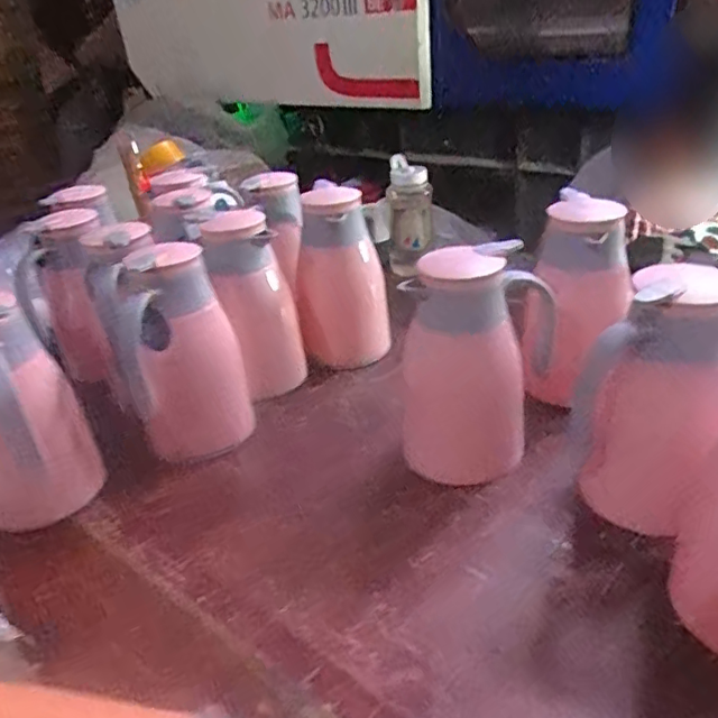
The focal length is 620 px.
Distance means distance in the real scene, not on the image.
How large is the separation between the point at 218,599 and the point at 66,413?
34.0cm

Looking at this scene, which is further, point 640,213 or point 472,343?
point 640,213

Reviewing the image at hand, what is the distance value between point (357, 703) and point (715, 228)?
1.299 meters

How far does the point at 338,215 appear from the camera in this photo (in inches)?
34.43

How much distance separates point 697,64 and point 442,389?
112.9 cm

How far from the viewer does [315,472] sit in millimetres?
754

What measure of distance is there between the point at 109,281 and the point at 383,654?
57.5 centimetres

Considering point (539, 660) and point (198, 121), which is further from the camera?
point (198, 121)

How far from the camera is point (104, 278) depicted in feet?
2.728

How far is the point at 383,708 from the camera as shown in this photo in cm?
48.7

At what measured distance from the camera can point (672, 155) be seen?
1472mm

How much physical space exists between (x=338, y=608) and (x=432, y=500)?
16.4 cm

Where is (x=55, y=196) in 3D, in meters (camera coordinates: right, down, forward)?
(-0.482, -0.258, 0.993)

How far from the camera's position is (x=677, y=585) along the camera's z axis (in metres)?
0.545

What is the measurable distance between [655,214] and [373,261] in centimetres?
95.0

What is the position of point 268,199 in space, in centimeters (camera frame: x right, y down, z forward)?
(-14.7, -26.1, 101.8)

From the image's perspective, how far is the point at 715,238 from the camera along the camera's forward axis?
53.82 inches

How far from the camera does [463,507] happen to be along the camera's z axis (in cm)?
66.9

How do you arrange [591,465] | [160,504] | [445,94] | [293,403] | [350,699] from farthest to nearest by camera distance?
[445,94] > [293,403] > [160,504] > [591,465] > [350,699]

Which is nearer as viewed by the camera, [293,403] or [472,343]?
[472,343]

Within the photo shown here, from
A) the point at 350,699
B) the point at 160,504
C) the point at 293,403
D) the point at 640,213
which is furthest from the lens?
the point at 640,213

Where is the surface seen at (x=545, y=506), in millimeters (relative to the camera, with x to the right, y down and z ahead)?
(198, 156, 661)

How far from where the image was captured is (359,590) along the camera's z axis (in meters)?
0.590
